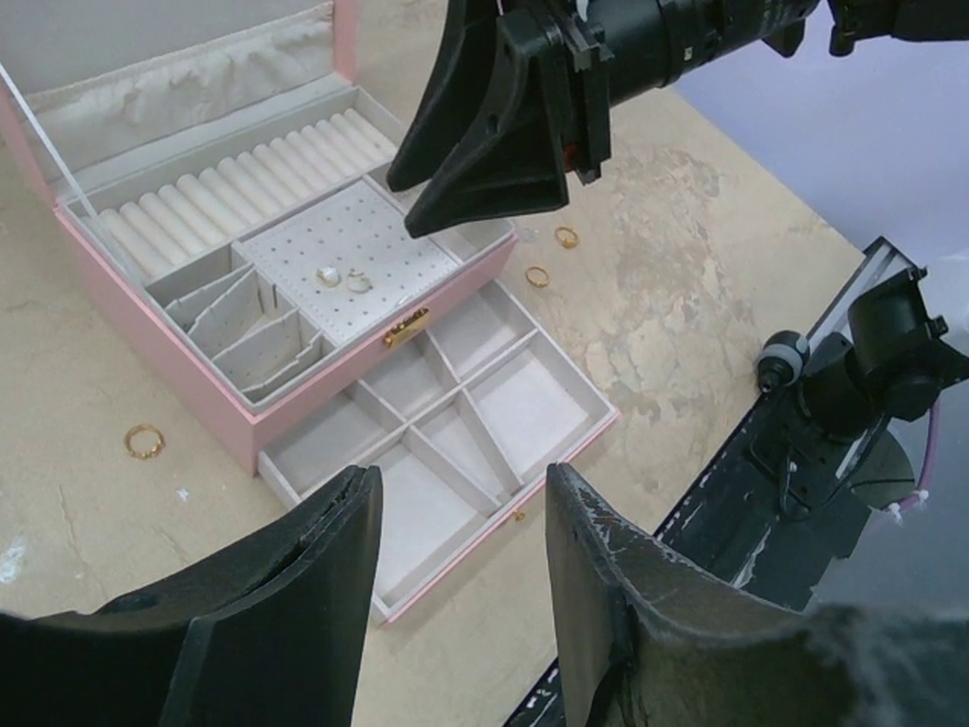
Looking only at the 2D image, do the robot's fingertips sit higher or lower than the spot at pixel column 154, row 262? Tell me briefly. The robot's fingertips are lower in the 2D image.
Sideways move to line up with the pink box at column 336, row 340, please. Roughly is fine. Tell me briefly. Maybe 8 cm to the left.
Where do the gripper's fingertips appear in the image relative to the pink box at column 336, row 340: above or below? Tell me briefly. The gripper's fingertips appear below the pink box at column 336, row 340 in the image.
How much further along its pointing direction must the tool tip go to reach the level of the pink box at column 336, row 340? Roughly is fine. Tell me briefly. 19 cm or so.
